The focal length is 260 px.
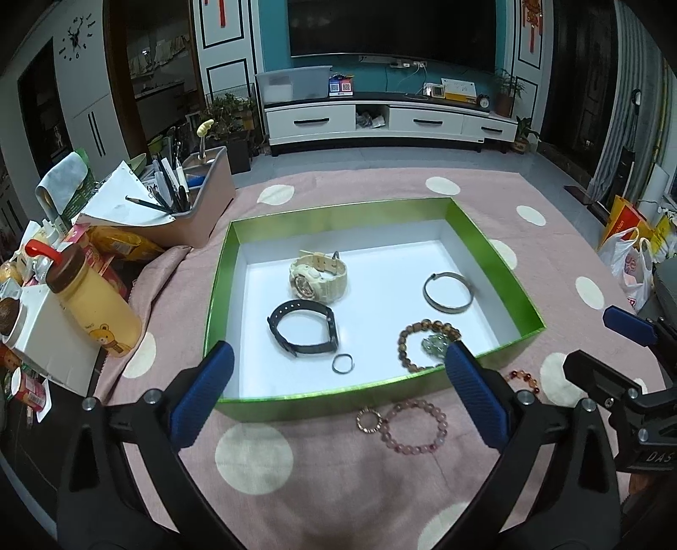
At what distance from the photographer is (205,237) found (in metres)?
0.37

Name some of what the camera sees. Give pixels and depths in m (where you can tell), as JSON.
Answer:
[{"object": "pen holder", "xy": [198, 203], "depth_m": 0.334}, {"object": "bear-print bottle", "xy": [95, 303]}]

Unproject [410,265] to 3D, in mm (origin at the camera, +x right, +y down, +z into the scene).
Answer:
(90, -4, 319)

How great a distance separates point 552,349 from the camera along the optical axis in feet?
0.72

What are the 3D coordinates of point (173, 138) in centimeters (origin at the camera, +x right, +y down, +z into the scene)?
(-27.9, -21.9, 33.4)

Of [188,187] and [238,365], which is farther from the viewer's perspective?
[188,187]

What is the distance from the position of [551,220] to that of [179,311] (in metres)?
0.67

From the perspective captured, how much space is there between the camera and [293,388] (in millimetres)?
217

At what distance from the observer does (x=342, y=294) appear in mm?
291

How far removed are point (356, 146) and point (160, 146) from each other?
2.36 m

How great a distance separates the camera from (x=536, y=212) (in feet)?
1.36

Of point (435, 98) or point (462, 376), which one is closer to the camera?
point (462, 376)

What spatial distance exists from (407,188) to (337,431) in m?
0.41

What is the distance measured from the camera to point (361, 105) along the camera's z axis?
5.162 feet

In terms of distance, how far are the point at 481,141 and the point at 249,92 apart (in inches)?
73.37

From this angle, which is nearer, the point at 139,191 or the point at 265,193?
the point at 139,191

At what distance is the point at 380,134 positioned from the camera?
5.422 ft

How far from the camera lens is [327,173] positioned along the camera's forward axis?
1.593ft
